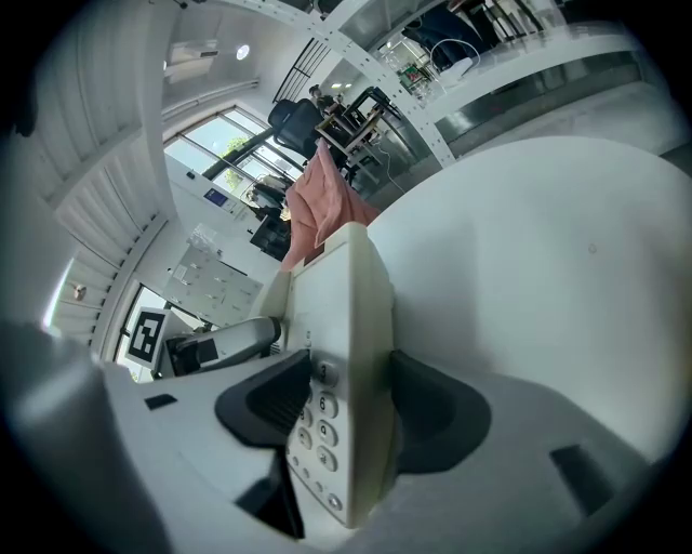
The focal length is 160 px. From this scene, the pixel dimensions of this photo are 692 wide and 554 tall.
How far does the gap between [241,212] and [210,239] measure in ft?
3.33

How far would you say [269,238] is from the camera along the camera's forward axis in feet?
10.31

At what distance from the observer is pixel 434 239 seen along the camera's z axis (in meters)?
0.15

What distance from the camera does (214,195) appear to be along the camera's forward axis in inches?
105.06

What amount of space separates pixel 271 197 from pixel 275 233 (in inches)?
33.99

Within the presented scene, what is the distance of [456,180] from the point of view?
0.493ft

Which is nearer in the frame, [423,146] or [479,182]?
[479,182]

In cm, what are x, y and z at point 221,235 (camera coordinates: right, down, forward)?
(-222.9, -64.4, 241.6)

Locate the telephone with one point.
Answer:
(344,411)

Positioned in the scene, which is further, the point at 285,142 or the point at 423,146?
the point at 285,142

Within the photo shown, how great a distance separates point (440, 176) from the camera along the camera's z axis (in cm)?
17.1

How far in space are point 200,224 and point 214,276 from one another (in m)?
1.07

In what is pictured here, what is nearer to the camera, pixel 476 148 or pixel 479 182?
pixel 479 182

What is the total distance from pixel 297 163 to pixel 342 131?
14.088 feet

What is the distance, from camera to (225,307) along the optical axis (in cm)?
213.6

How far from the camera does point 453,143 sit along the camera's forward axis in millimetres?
758

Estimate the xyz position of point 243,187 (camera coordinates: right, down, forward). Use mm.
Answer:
(-2525, -2044, 3314)

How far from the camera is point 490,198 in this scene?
11.3cm
